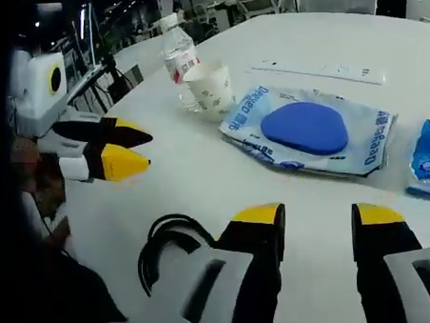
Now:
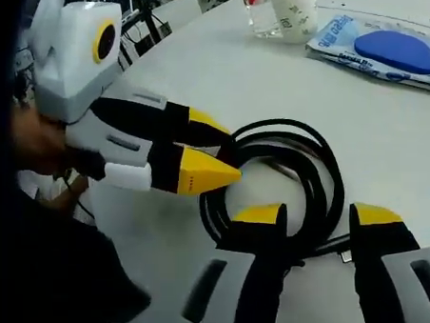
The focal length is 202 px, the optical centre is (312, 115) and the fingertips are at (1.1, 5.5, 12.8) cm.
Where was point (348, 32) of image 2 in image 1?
[259, 109]
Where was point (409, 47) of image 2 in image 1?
[318, 122]
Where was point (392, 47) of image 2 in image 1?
[298, 125]
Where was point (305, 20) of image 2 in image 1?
[219, 101]
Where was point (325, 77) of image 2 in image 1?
[231, 166]
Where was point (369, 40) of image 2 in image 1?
[276, 119]
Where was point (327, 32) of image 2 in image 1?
[238, 113]
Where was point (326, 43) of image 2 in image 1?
[236, 125]
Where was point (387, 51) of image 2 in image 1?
[290, 133]
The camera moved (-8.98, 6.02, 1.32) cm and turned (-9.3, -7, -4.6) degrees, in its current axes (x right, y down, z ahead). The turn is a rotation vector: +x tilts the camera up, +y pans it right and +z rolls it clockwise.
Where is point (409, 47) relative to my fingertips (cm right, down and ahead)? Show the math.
Same point in image 1: (318, 122)
Lens distortion: too large to triangulate
Depth by eye ≈ 23.3 cm
Right of the camera ≈ 12.7 cm
Down from the camera ≈ -9.0 cm
From the fingertips = (right, down, depth) - fingertips = (12.7, -9.0, 23.3) - (1.1, 5.5, 12.8) = (11.6, -14.5, 10.5) cm
Would the fingertips close on that exact spot? no
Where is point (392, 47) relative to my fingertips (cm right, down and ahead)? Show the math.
Same point in image 1: (298, 125)
Lens distortion: too large to triangulate
Depth by eye ≈ 23.5 cm
Right of the camera ≈ 10.2 cm
Down from the camera ≈ -8.8 cm
From the fingertips = (right, down, depth) - fingertips = (10.2, -8.8, 23.5) - (1.1, 5.5, 12.8) = (9.1, -14.3, 10.7) cm
Would the fingertips close on that exact spot? no
